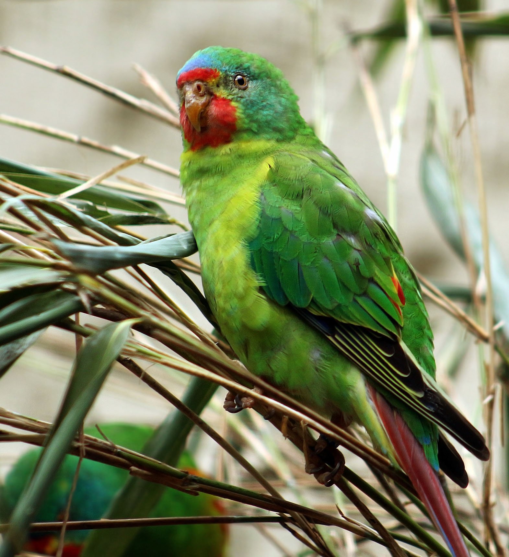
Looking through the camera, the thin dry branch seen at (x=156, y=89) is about 31 centimeters away.
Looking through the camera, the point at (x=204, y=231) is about 26 centimeters away.
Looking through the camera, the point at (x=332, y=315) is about 26 centimeters away.
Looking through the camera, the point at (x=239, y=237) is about 26 centimeters away.
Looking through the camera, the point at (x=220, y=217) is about 26 centimeters away.
